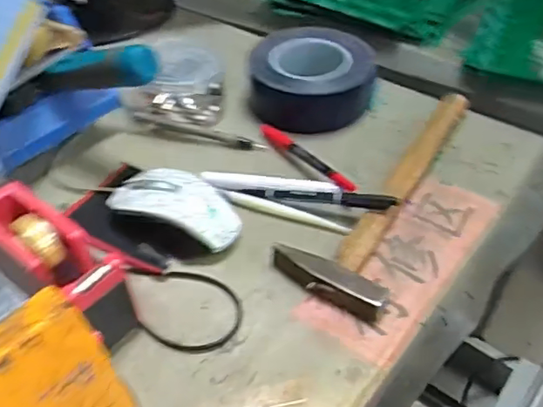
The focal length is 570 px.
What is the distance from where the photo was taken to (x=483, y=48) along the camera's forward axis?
68.4 centimetres

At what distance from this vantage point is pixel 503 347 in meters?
1.338

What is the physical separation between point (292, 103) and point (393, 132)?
0.108 m

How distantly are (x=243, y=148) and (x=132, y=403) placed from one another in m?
0.292

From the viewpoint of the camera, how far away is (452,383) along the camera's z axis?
0.586 metres

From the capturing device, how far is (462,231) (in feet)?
1.650

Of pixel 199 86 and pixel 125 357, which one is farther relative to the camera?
pixel 199 86

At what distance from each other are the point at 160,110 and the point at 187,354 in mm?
287

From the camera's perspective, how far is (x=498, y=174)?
0.556 meters

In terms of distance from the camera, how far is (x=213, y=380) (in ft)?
1.280

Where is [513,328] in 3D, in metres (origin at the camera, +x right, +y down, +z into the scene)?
(0.547, 0.283, 1.318)

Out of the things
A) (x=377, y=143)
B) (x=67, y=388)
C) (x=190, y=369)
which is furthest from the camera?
(x=377, y=143)

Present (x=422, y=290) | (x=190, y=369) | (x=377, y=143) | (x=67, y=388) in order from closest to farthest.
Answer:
1. (x=67, y=388)
2. (x=190, y=369)
3. (x=422, y=290)
4. (x=377, y=143)

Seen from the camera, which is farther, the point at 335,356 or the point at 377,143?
the point at 377,143

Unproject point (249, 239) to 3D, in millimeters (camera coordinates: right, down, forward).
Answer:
(-18, 30, 478)

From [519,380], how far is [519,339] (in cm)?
83.1

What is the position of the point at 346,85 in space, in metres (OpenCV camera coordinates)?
(0.074, -0.117, 0.575)

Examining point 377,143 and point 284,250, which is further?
point 377,143

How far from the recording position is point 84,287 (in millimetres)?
350

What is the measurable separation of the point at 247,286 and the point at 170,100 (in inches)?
9.60

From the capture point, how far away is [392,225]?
19.83 inches

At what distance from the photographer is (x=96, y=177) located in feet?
1.788

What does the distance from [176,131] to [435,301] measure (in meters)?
0.314
